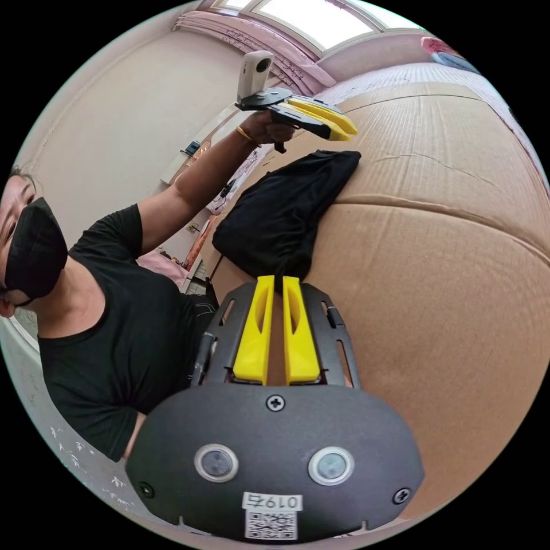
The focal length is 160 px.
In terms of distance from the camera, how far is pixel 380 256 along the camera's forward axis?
0.563 ft

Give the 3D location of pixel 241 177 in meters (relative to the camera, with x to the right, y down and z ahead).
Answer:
(-0.334, -0.935, 1.294)

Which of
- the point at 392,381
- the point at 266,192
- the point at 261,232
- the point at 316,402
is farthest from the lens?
the point at 266,192

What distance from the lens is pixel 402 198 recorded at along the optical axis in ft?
0.56

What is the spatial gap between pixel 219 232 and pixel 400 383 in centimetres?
73.0

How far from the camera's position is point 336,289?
0.20m

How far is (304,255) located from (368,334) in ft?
0.47

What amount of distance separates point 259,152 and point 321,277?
1.81m

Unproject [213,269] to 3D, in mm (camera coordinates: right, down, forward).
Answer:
(-271, -41, 646)

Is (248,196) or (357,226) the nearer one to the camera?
(357,226)

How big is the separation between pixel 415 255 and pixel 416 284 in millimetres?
35

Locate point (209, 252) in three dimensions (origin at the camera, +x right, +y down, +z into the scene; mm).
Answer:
(-382, -151, 847)

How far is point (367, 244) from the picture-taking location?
7.47 inches

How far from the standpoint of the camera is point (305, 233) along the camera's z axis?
0.869 ft

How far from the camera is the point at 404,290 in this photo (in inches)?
5.39

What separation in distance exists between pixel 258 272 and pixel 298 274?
0.329 ft

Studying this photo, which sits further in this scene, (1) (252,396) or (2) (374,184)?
(2) (374,184)

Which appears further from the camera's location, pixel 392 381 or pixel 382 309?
pixel 382 309

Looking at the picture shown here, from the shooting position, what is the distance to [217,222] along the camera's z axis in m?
1.04

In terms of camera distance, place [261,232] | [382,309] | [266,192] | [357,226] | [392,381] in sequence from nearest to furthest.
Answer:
[392,381] < [382,309] < [357,226] < [261,232] < [266,192]

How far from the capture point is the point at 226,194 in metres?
1.35

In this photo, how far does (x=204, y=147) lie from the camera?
57.20 inches

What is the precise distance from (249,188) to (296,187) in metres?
0.43
